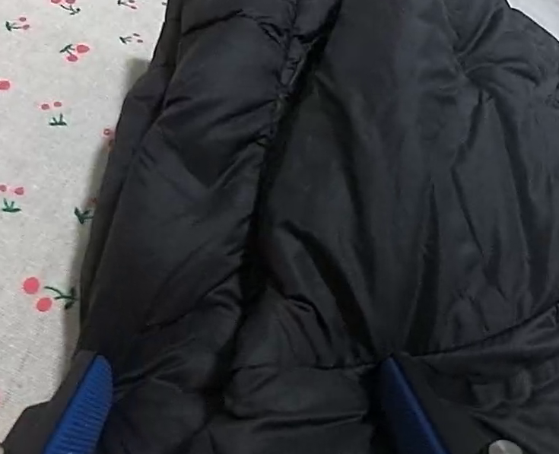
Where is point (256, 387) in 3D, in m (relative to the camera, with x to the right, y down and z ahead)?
(-0.005, 0.038, 0.106)

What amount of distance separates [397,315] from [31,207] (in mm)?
125

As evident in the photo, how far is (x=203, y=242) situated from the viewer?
0.124m

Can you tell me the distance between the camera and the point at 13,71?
0.172m

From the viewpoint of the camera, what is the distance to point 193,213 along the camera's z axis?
12.7 cm

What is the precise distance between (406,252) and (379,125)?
1.58 inches

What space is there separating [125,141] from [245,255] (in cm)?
6.3

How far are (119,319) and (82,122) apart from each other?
3.82 inches

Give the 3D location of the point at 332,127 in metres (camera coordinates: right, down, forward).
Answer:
(0.017, -0.031, 0.142)

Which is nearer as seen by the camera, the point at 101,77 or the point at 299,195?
the point at 299,195

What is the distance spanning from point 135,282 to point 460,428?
8.6 centimetres

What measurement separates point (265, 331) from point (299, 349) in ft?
0.033

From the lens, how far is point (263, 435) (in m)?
0.099

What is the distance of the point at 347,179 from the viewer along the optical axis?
0.134 metres

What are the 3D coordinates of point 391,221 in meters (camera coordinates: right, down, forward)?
(0.032, -0.002, 0.129)

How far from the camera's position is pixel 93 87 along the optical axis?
186 mm

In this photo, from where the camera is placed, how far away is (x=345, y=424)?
0.353 ft

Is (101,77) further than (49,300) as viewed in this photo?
Yes

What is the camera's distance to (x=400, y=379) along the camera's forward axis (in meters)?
0.102

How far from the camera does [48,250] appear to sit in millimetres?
142

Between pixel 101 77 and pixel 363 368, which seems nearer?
pixel 363 368
